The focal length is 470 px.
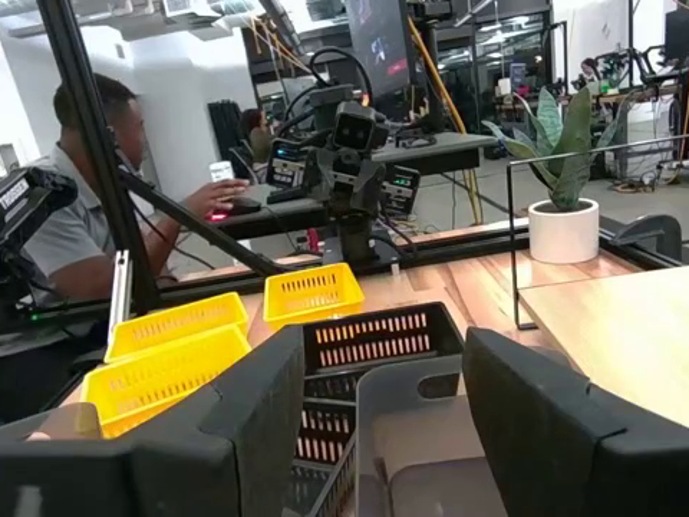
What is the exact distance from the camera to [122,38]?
4.056 m

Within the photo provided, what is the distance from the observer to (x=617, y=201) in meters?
3.538

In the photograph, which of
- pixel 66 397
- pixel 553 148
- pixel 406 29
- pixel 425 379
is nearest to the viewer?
pixel 425 379

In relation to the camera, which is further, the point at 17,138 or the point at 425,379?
the point at 17,138

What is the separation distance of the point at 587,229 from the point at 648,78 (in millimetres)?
3786

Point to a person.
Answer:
(92, 216)

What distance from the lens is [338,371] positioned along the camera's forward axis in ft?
1.492

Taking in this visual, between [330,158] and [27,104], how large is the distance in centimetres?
466.7

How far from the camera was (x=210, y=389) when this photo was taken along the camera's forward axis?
0.234 ft

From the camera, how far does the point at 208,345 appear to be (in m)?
0.496

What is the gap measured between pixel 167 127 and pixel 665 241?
4352 millimetres

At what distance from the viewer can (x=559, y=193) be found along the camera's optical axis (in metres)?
0.655

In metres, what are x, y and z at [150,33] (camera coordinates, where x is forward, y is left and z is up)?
(4.044, 1.692, 1.954)

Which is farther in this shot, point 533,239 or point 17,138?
point 17,138

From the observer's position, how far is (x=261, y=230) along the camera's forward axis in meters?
1.109

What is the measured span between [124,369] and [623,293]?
502 mm

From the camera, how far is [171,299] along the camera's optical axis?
781mm

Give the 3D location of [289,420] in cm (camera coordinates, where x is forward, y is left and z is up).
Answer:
(8.5, 1.0, -3.0)
